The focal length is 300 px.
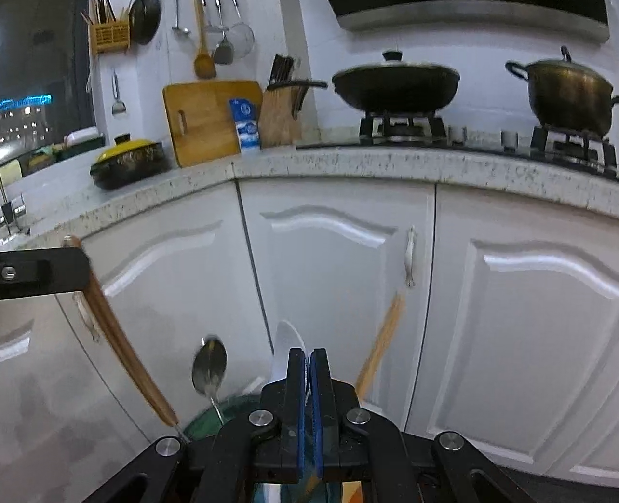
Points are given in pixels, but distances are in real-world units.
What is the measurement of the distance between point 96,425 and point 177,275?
38.5 cm

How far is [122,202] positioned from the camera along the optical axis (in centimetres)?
44.1

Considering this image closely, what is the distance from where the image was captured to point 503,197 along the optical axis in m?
0.36

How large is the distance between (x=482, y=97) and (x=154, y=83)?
105.8 cm

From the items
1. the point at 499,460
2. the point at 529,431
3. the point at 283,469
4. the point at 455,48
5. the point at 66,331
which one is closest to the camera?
the point at 283,469

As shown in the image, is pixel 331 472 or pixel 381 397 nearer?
pixel 331 472

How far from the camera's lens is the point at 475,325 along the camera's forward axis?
17.97 inches

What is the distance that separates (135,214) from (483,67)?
1021 mm

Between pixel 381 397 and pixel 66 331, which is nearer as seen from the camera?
pixel 66 331

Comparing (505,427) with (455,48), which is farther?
(455,48)

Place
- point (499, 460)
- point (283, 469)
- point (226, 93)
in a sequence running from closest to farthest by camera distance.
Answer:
point (283, 469) → point (499, 460) → point (226, 93)

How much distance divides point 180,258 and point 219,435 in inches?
22.78

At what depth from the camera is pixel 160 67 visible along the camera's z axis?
74.9 cm

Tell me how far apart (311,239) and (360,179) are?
17.9 cm

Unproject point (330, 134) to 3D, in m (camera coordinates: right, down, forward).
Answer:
(0.085, -0.460, 1.103)

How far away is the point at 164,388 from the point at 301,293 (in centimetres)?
39.9

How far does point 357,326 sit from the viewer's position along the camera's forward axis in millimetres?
628

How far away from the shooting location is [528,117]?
2.175ft

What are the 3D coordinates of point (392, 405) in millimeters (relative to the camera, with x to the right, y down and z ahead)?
(215, 385, 661)

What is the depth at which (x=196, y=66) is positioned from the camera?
0.80m

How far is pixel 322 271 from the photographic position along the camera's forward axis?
629mm

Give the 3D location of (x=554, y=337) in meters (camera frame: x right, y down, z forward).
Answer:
(0.416, 0.129, 0.360)

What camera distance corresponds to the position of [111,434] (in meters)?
0.45
